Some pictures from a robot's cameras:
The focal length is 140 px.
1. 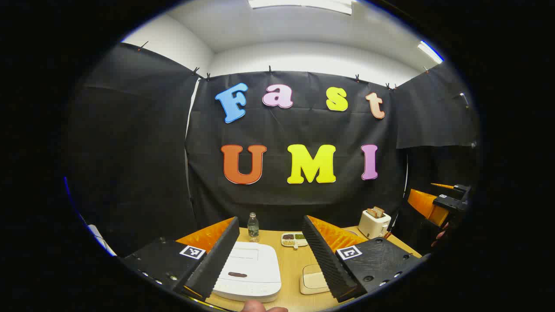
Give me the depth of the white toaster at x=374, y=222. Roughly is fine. 496 mm
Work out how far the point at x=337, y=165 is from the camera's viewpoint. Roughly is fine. 875 mm
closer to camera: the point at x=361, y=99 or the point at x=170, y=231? the point at x=170, y=231
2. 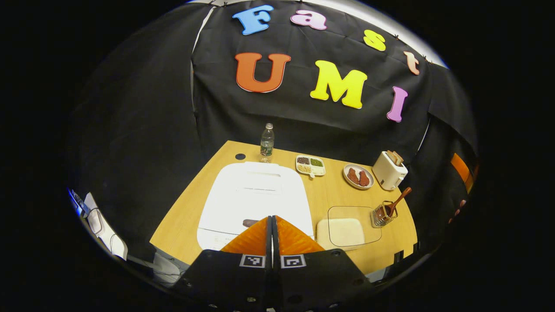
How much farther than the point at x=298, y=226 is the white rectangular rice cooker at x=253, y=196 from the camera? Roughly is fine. 45 mm
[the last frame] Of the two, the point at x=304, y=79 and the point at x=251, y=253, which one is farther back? the point at x=304, y=79
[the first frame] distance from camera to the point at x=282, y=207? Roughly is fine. 855 mm
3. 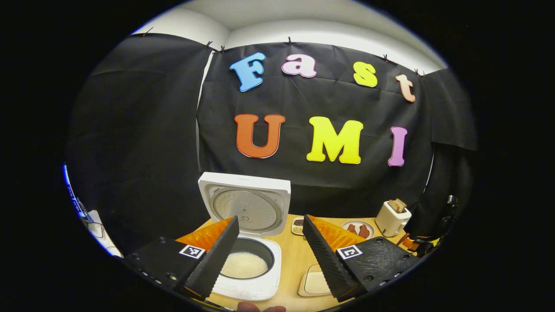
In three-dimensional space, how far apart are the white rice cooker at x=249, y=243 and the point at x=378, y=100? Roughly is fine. 1062 mm
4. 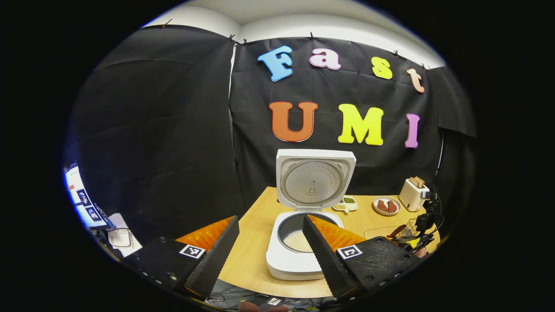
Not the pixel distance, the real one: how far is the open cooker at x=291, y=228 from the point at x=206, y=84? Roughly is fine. 951 mm
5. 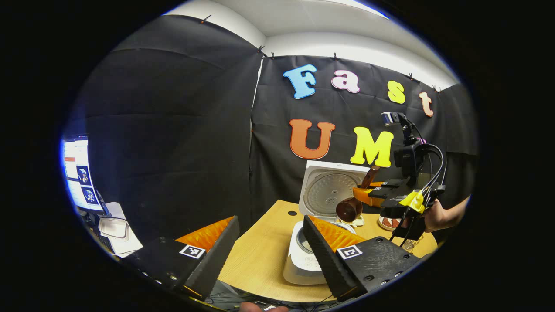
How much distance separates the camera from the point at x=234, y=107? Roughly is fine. 817 mm
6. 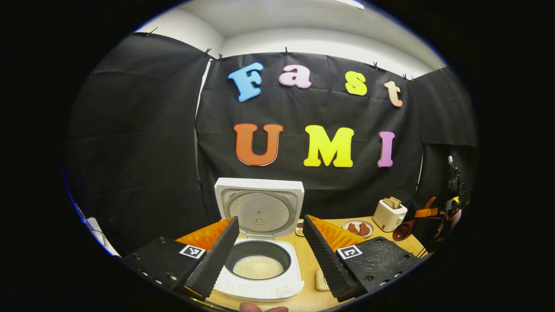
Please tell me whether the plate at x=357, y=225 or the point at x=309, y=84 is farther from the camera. the point at x=309, y=84
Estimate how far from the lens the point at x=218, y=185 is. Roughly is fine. 314 mm
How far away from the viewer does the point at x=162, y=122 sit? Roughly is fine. 574 mm
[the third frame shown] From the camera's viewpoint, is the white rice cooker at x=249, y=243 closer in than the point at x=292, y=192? yes
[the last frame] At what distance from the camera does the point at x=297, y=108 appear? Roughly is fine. 840 mm
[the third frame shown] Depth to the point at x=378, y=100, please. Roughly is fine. 643 mm
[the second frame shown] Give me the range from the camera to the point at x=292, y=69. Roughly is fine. 630 mm
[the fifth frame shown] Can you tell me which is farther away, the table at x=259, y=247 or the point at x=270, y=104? the point at x=270, y=104
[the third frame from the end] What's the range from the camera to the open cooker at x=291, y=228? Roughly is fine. 424 mm
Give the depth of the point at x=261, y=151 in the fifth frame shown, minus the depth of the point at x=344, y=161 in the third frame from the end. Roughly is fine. 663 mm
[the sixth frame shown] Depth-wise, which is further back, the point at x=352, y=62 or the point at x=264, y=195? the point at x=352, y=62
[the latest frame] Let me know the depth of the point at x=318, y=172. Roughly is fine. 844 mm
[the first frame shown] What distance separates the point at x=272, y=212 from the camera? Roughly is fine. 848 mm
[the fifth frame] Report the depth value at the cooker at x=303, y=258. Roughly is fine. 242 mm
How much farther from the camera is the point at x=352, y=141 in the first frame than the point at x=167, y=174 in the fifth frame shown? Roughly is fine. 352 mm
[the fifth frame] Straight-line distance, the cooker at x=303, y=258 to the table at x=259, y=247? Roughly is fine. 215 mm
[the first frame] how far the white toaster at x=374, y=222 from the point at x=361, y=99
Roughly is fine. 980 mm
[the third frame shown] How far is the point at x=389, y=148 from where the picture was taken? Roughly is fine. 649 mm
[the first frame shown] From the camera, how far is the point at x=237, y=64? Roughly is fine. 980 mm
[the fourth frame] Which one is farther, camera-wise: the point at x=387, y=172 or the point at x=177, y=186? the point at x=387, y=172
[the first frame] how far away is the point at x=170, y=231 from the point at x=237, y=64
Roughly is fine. 1615 mm
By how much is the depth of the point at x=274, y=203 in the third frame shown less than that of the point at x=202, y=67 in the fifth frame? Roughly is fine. 225 mm
